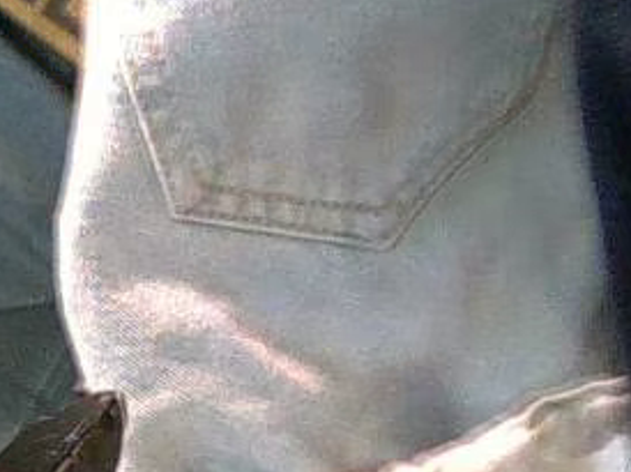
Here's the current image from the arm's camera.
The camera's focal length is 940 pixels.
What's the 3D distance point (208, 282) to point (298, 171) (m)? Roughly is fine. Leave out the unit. 0.03
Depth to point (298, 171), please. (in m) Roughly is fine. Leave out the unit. 0.20
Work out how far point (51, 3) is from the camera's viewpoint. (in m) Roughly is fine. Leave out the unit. 0.31
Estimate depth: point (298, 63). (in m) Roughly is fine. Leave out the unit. 0.19
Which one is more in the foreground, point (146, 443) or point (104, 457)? point (104, 457)
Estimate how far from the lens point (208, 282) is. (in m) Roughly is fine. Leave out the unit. 0.20
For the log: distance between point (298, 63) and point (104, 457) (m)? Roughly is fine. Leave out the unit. 0.11
